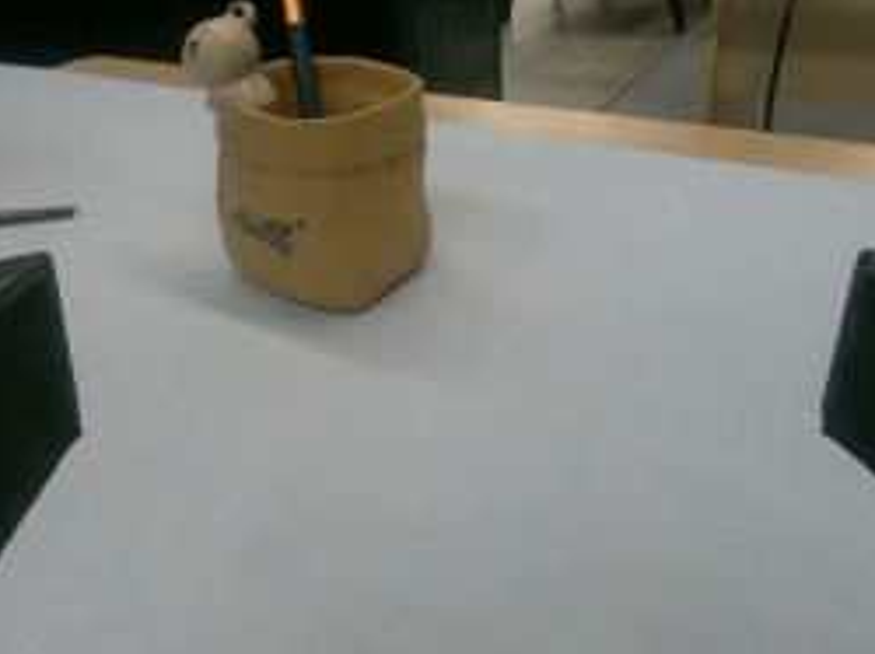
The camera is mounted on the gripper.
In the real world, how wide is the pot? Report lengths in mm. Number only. 77
